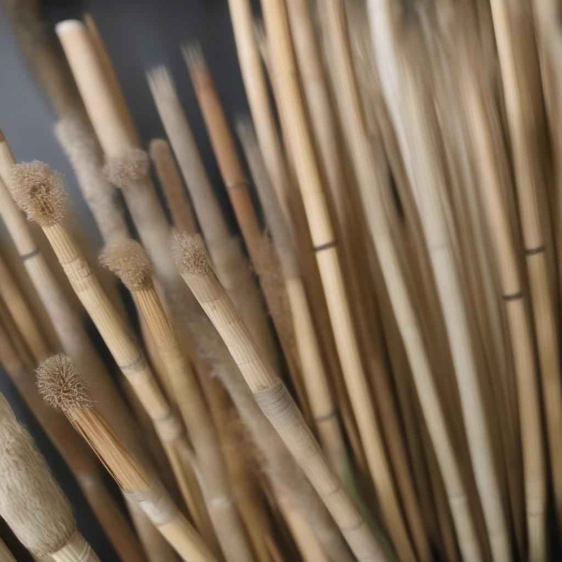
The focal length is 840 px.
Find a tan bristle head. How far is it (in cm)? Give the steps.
Location: (39, 192)
Endpoints: (20, 163), (58, 222)
Apparent size = √((58 − 20)² + (222 − 163)²) = 70 px
Real size ≈ 2.2 cm
Depth = focal length × real size / apparent size = 840 × 2.2 / 70 = 26.4 cm
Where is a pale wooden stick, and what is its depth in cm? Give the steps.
Location: (109, 322)
Endpoints: (24, 164), (213, 535)
Apparent size = √((213 − 24)² + (535 − 164)²) = 416 px
Real size ≈ 14.1 cm
Depth = focal length × real size / apparent size = 840 × 14.1 / 416 = 28.5 cm
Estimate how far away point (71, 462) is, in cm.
31.8
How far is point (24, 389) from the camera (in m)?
0.310
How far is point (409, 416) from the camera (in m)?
0.350
